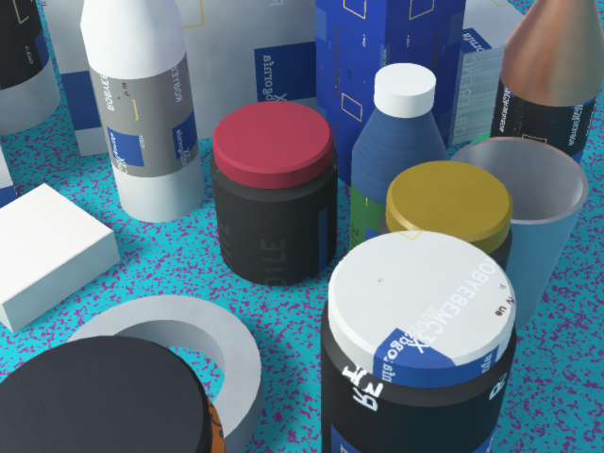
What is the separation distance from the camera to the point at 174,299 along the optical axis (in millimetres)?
472

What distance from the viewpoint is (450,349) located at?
280 mm

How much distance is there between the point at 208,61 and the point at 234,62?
1.9cm

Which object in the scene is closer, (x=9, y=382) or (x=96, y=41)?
(x=9, y=382)

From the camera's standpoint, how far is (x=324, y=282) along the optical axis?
0.513 metres

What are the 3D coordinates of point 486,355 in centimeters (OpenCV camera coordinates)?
(6.4, 4.5, 28.2)

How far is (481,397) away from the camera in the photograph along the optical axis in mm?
293

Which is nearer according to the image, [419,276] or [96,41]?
[419,276]

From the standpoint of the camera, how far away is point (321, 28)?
0.524 metres

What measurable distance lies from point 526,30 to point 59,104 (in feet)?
1.282

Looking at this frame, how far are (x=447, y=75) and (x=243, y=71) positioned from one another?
0.153 meters

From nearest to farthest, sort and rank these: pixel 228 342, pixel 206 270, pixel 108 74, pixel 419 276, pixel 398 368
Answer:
pixel 398 368 → pixel 419 276 → pixel 228 342 → pixel 108 74 → pixel 206 270

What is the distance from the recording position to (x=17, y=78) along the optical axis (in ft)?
2.014

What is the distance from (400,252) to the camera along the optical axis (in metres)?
0.316

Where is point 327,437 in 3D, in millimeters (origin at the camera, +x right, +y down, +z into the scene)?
(11, 90, 344)

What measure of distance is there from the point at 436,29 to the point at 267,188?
0.500 feet

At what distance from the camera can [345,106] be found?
540 millimetres

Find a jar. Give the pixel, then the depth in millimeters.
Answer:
(415,346), 282 millimeters
